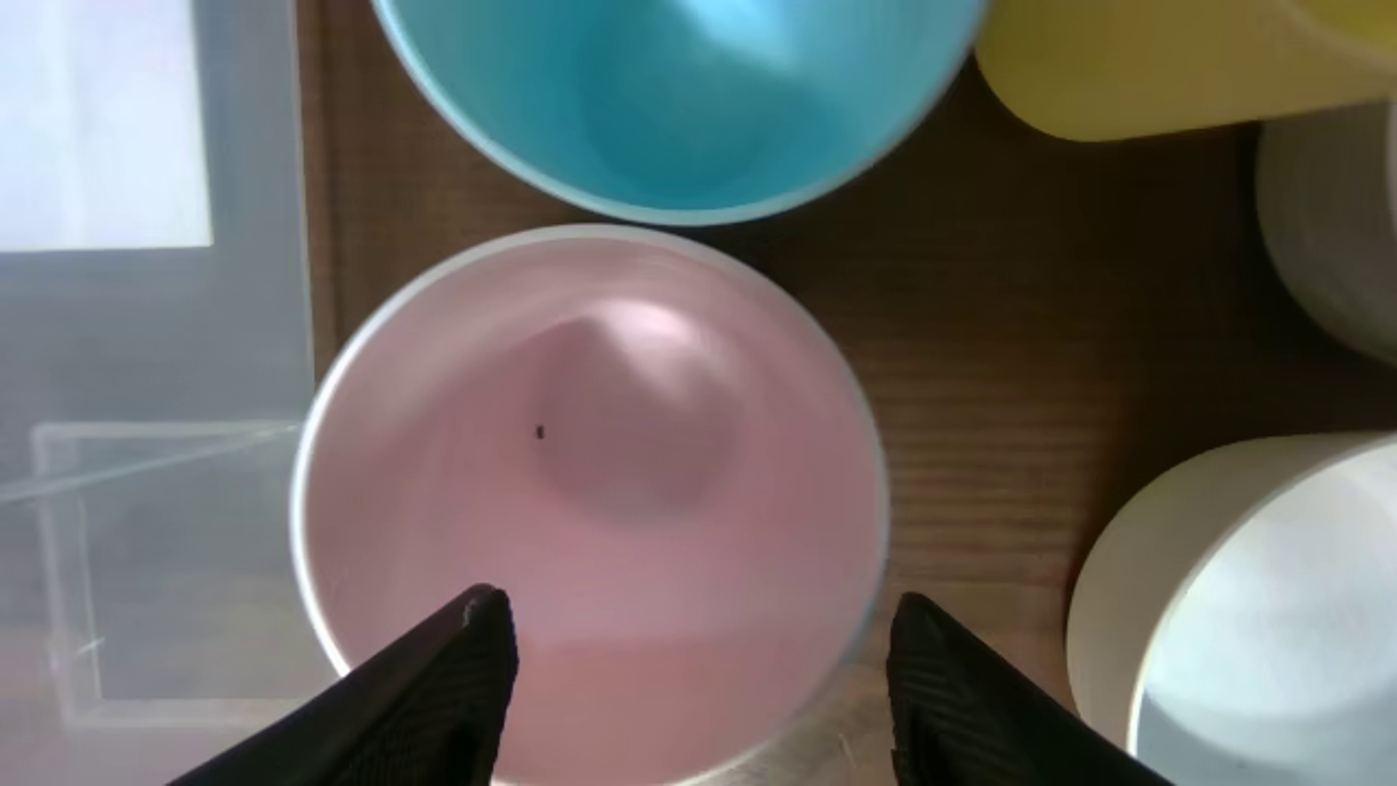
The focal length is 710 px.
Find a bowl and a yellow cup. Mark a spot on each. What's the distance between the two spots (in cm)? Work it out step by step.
Bowl: at (590, 444), depth ~ 16.9 cm
Yellow cup: at (1114, 68), depth ~ 11.3 cm
Gap across the image ~ 11.3 cm
Depth gap = 16.9 - 11.3 = 5.6 cm
Total distance = sqrt(gap across the image**2 + depth gap**2) = sqrt(11.3**2 + 5.6**2) = 12.6 cm
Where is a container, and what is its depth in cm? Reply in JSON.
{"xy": [1230, 621], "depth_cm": 18.0}
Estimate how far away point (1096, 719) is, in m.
0.153
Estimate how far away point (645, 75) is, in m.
0.162
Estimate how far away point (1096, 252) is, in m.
0.170
